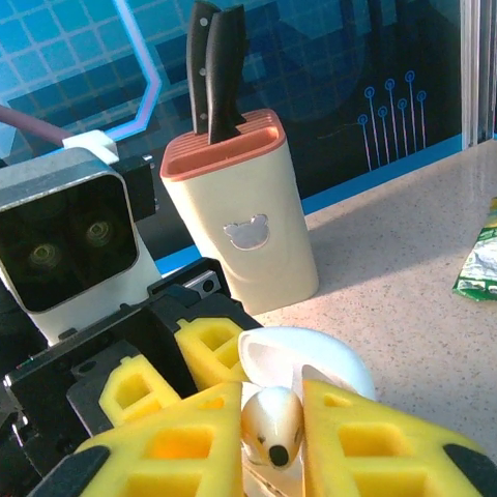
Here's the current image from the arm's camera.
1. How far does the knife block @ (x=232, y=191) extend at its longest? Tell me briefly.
About 8.1 inches, I think.
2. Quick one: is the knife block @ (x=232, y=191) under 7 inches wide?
yes
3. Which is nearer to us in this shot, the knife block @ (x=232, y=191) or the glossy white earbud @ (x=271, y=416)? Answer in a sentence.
It's the glossy white earbud.
